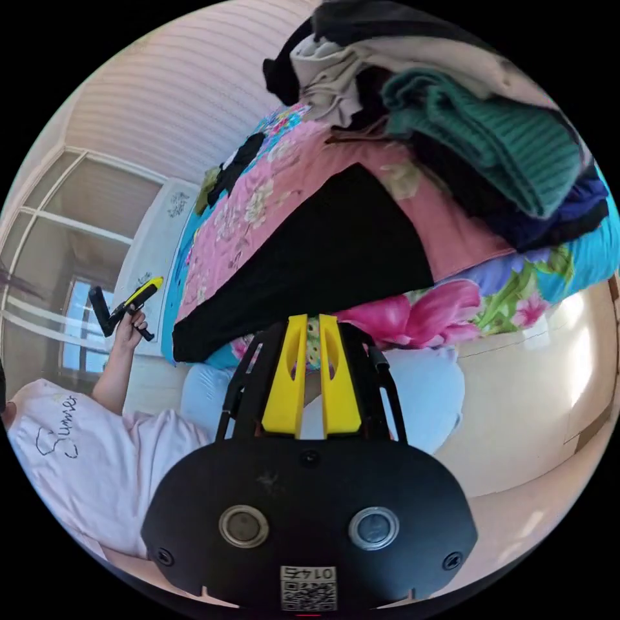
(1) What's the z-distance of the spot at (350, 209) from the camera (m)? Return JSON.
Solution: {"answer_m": 0.278}
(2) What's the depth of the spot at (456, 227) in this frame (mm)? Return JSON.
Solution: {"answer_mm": 170}
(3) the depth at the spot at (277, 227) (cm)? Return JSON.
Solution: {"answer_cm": 41.1}
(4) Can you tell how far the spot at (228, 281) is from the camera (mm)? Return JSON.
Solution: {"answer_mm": 507}
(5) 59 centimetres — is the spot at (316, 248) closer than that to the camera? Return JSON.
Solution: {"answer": true}
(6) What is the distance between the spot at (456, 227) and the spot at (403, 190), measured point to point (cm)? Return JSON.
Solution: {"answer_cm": 10.5}
